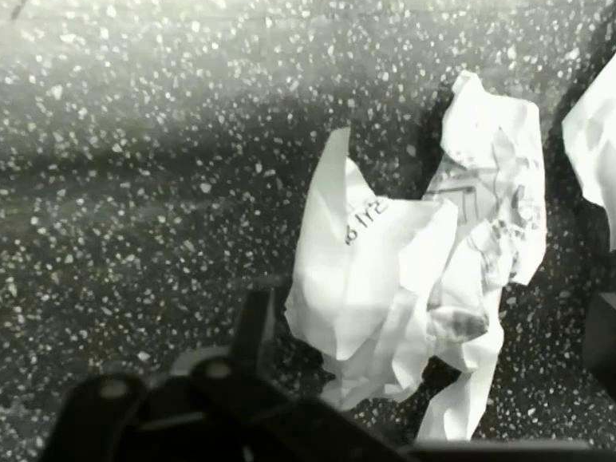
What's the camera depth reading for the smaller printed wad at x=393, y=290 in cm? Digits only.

16.7

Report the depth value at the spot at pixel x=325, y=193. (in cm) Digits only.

18.1

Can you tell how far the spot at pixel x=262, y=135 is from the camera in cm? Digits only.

20.5

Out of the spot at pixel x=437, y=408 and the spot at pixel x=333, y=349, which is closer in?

spot at pixel x=333, y=349

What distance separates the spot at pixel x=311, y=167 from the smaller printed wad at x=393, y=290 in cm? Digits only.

6.2

